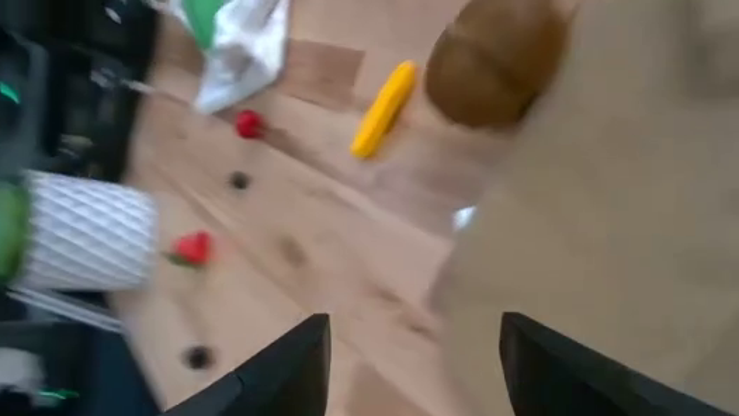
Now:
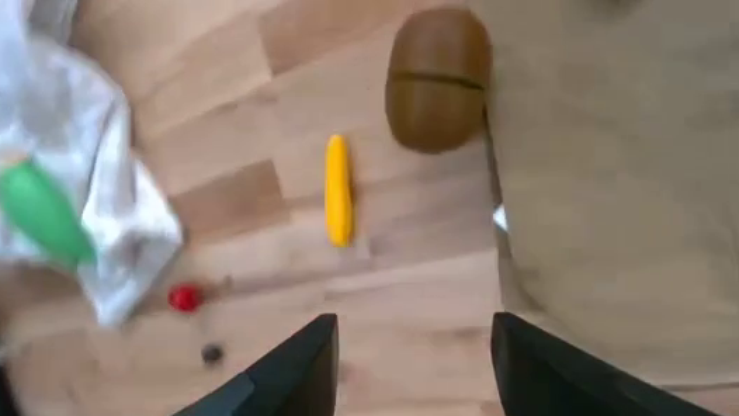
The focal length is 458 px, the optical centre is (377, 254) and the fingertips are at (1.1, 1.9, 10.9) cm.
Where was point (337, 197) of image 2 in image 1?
[376, 114]
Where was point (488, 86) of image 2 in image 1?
[542, 93]
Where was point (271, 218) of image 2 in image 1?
[334, 103]
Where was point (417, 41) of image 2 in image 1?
[489, 5]
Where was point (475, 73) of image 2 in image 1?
[524, 69]
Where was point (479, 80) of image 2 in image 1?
[527, 80]
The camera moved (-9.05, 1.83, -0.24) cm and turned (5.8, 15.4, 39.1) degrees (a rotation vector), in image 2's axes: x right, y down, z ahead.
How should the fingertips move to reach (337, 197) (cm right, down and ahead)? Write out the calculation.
Match in image 1: (376, 114)
Lens distortion: small
Corrected for the turn = (376, 114) rotated by (-5.8, -15.4, -39.1) degrees = (183, 228)
Disparity in x = 183 - 337 = -154 px
Pixels from centre = 183 - 377 = -194 px
Depth = (focal length · move right - pixels from centre · move ahead) / disparity = (458 · (-9.05) - (-194) · (-0.24)) / (-154) = (-4144.9 - 46.56) / (-154) = -4191.46 / (-154) = 27.2 cm
Right of the camera = (x - centre x) · depth / focal length = (337 - 377) · 27.2 / 458 = -2.4 cm
Down from the camera = (y - centre y) · depth / focal length = (197 - 254) · 27.2 / 458 = -3.4 cm
From the fingertips = (right, down, depth) - fingertips = (-2.4, -3.4, 27.2) - (1.1, 1.9, 10.9) = (-3.5, -5.3, 16.3) cm
Between the fingers? no
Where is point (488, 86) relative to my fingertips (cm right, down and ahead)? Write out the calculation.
Match in image 1: (542, 93)
Lens distortion: small
Corrected for the turn = (542, 93) rotated by (-5.8, -15.4, -39.1) degrees = (305, 120)
Disparity in x = 305 - 488 = -183 px
Pixels from centre = 305 - 377 = -72 px
Depth = (focal length · move right - pixels from centre · move ahead) / disparity = (458 · (-9.05) - (-72) · (-0.24)) / (-183) = (-4144.9 - 17.28) / (-183) = -4162.18 / (-183) = 22.7 cm
Right of the camera = (x - centre x) · depth / focal length = (488 - 377) · 22.7 / 458 = 5.5 cm
Down from the camera = (y - centre y) · depth / focal length = (86 - 254) · 22.7 / 458 = -8.3 cm
From the fingertips = (right, down, depth) - fingertips = (5.5, -8.3, 22.7) - (1.1, 1.9, 10.9) = (4.4, -10.2, 11.8) cm
Between the fingers? no
